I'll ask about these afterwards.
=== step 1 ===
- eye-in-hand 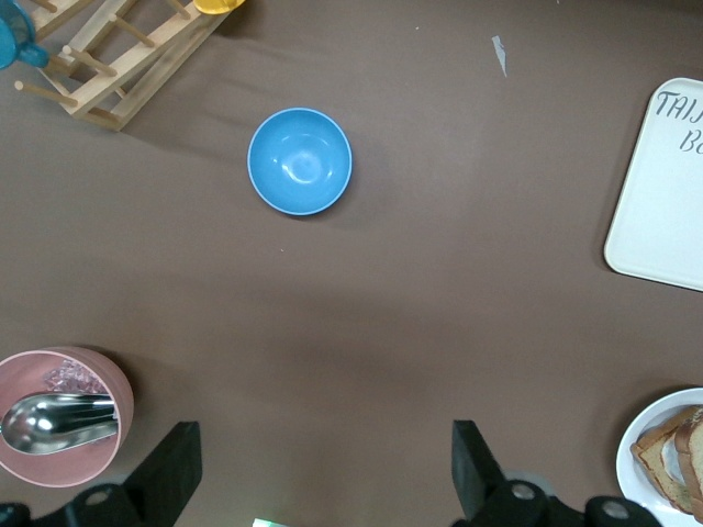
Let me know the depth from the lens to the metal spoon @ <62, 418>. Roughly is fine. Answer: The image puts the metal spoon @ <62, 418> at a depth of 60 centimetres.
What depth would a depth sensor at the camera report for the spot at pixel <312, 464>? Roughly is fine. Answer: The camera sees the spot at pixel <312, 464> at a depth of 66 centimetres.
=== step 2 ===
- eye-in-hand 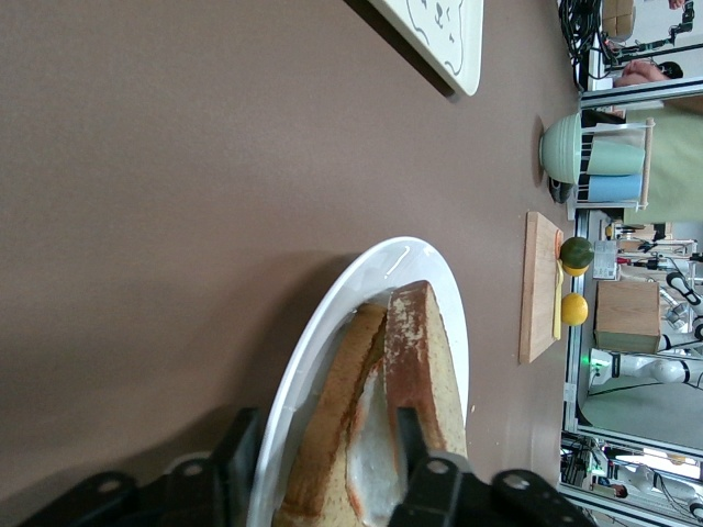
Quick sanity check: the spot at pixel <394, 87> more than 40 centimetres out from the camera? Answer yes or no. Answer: No
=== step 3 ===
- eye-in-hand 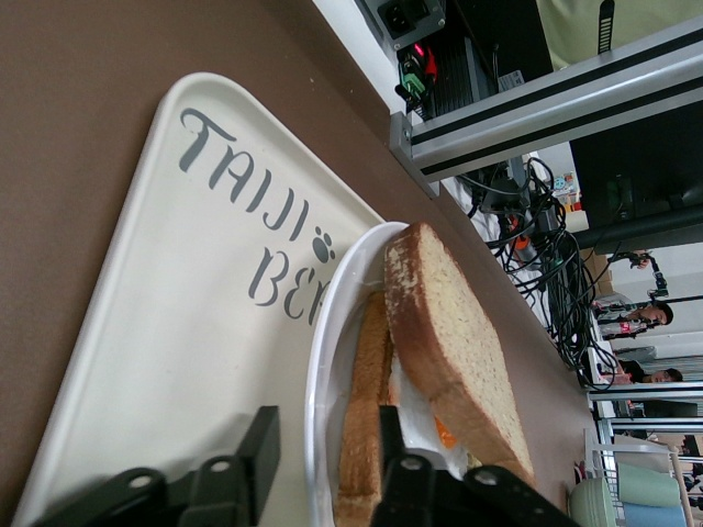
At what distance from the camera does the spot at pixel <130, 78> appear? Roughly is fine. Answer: Looking through the camera, the spot at pixel <130, 78> is about 15 centimetres away.
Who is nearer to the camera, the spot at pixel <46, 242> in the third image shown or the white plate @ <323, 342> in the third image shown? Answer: Of the spot at pixel <46, 242> in the third image shown and the white plate @ <323, 342> in the third image shown, the lower depth value goes to the spot at pixel <46, 242> in the third image shown.
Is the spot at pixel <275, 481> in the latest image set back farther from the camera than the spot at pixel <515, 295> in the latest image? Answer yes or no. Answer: No
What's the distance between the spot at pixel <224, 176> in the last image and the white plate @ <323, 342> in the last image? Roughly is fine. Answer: Going straight from the spot at pixel <224, 176> in the last image to the white plate @ <323, 342> in the last image covers 8 centimetres.
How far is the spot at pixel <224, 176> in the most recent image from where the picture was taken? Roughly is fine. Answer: The z-distance from the camera to the spot at pixel <224, 176> in the most recent image is 17 centimetres.
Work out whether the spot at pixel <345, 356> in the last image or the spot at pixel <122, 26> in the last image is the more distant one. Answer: When the spot at pixel <345, 356> in the last image and the spot at pixel <122, 26> in the last image are compared by camera distance, the farther is the spot at pixel <345, 356> in the last image.
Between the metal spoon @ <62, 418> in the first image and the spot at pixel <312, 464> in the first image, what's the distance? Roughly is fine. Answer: A string stretched from the metal spoon @ <62, 418> in the first image to the spot at pixel <312, 464> in the first image would measure 37 centimetres.
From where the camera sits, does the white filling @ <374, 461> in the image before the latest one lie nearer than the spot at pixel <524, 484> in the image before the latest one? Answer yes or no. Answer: No
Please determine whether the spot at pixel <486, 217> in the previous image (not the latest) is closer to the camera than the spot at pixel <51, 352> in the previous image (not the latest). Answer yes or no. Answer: No
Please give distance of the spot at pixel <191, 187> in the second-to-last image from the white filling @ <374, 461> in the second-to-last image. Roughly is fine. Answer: In the real scene, the spot at pixel <191, 187> in the second-to-last image and the white filling @ <374, 461> in the second-to-last image are separated by 14 centimetres, point to point.
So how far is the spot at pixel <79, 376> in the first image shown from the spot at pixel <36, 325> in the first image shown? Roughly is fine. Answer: Between the spot at pixel <79, 376> in the first image shown and the spot at pixel <36, 325> in the first image shown, the distance is 11 centimetres.
